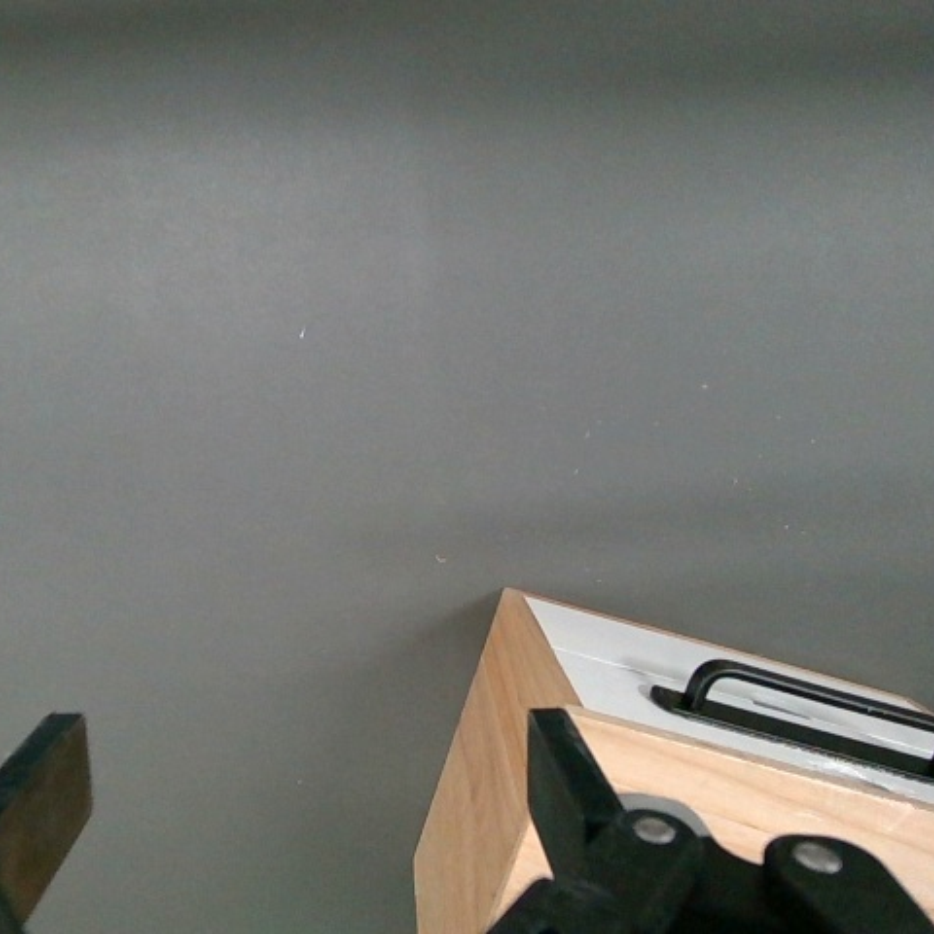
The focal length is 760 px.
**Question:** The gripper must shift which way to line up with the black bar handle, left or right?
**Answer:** Right.

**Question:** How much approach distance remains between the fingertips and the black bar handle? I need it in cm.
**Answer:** ~26.8 cm.

